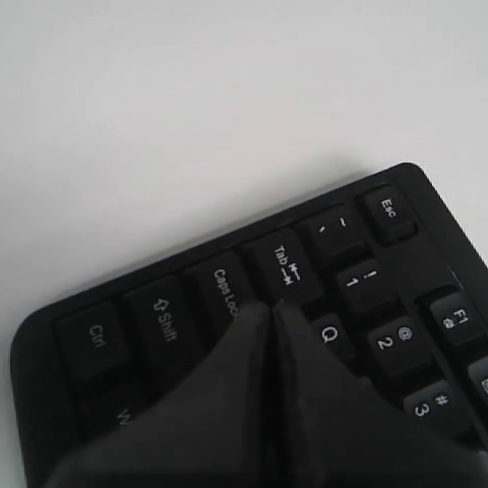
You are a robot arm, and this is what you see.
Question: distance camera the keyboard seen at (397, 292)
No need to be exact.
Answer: approximately 0.15 metres

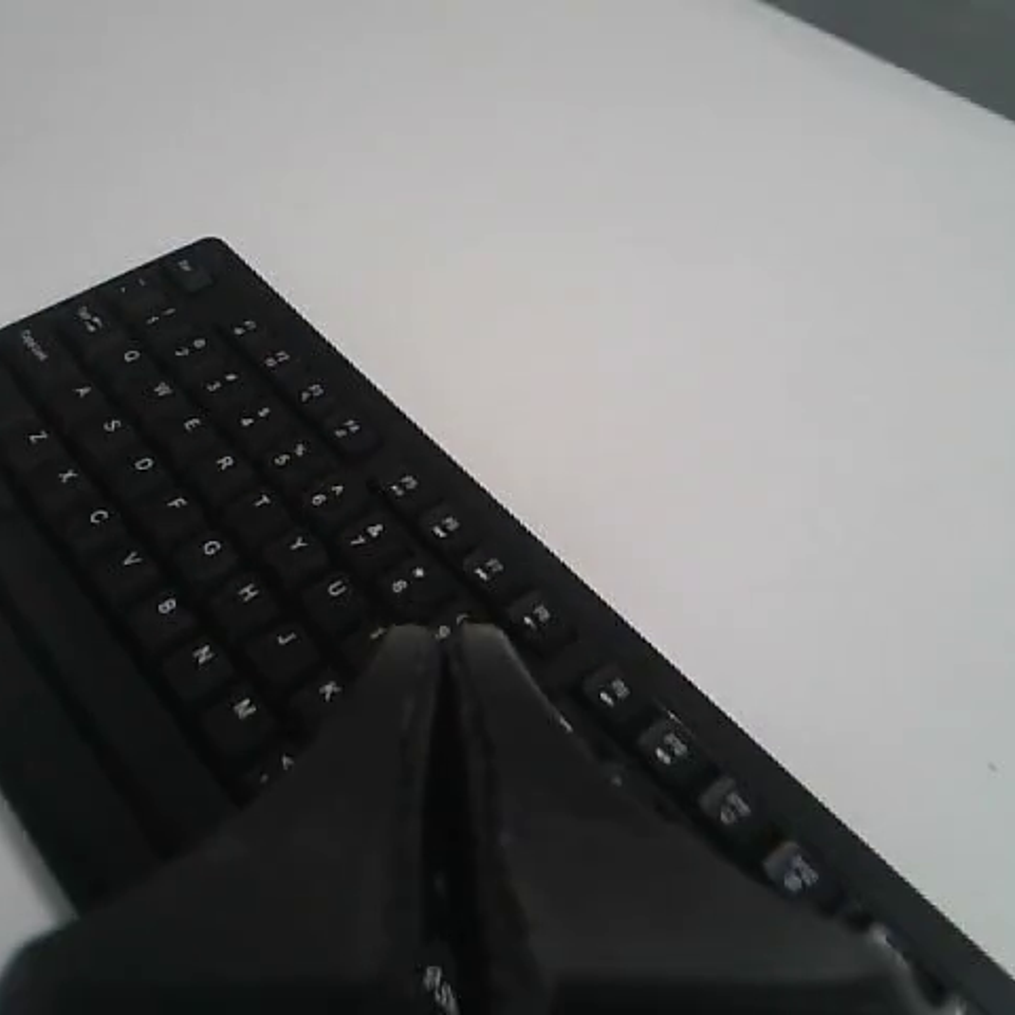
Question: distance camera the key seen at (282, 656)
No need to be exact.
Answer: approximately 0.26 metres

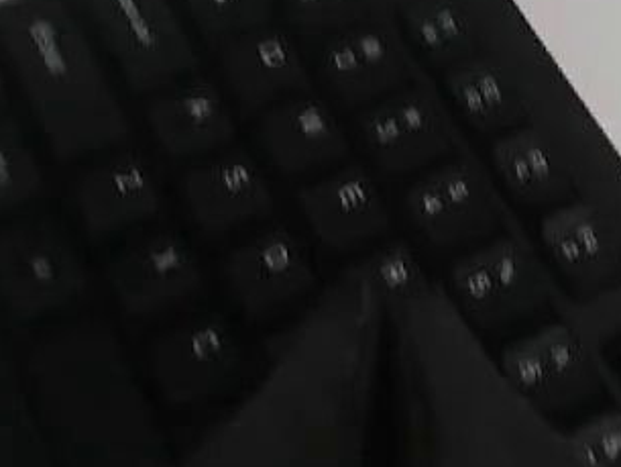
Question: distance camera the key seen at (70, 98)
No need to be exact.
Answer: approximately 0.21 metres

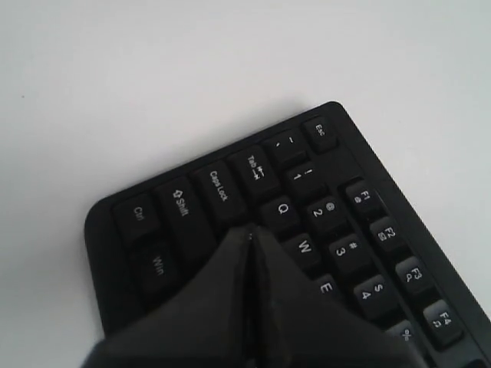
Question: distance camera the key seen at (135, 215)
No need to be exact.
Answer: approximately 0.17 metres

